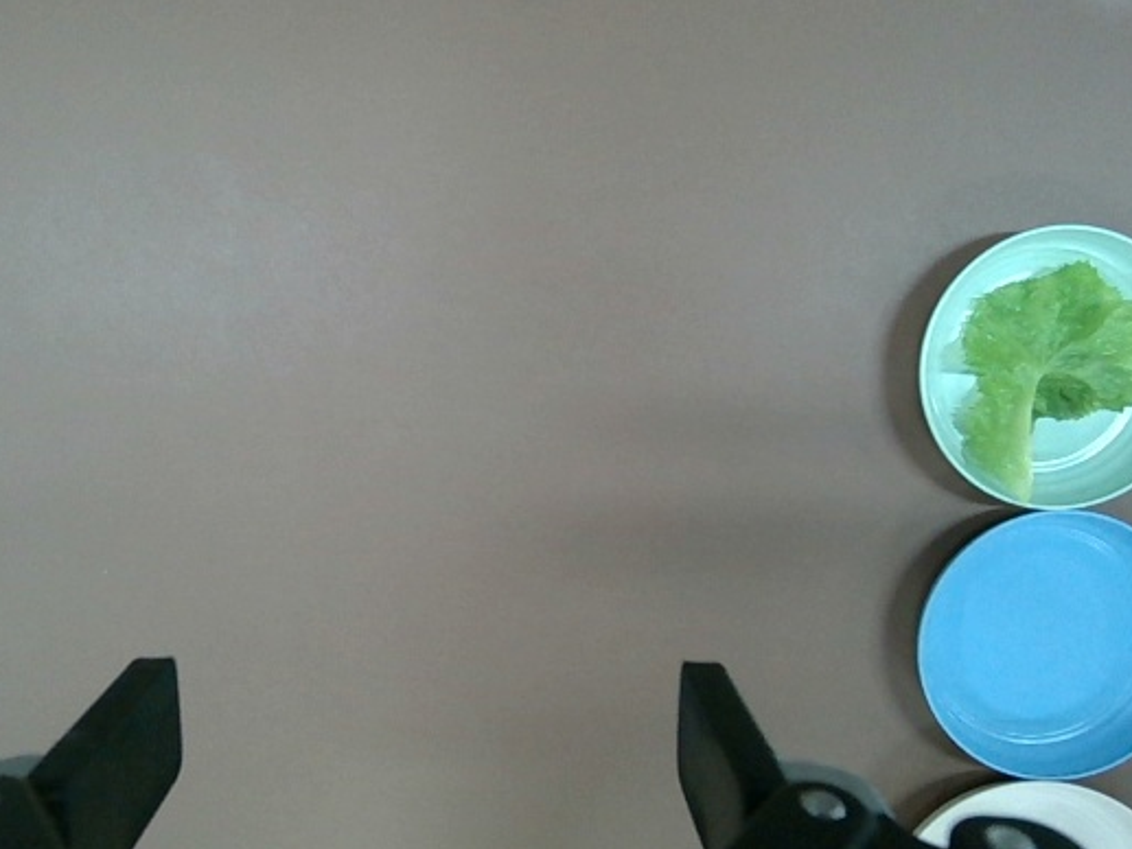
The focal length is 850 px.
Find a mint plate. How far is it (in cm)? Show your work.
Position in the image: (1111, 464)
Edge pixels: (1046, 228), (1046, 508)
Apparent size = 508 - 228 = 280 px
True size ≈ 19.6 cm
Depth = focal length × true size / apparent size = 850 × 19.6 / 280 = 59.5 cm
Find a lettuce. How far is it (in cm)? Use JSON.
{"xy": [1054, 349], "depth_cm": 58.9}
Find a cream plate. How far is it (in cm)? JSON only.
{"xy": [1124, 839], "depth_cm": 61.2}
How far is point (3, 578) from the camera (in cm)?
62.2
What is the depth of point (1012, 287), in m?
0.597
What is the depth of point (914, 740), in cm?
62.8
